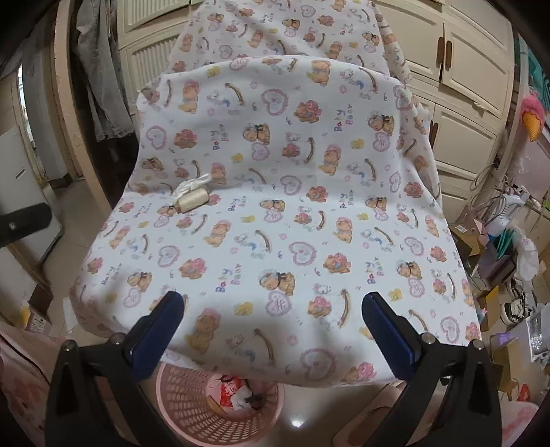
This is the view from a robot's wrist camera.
Which one is closer up, the spot at pixel (151, 250) or the spot at pixel (413, 320)? -> spot at pixel (413, 320)
Relative to the camera, is the spot at pixel (340, 361) nearer than the spot at pixel (364, 294)? -> yes
i need the depth for the spot at pixel (106, 285)
Give it in cm. Digits only. -> 20.3
Not the pixel distance, the real one: how far is the spot at pixel (298, 284) from the spot at pixel (151, 250)? Give it in cm. Digits only. -> 19.6
Find the depth of the spot at pixel (445, 176). Give it in cm. Digits only. -> 55.8
The spot at pixel (364, 294) to the spot at pixel (106, 285), how far? Give it in cm. Digits only. -> 31.5
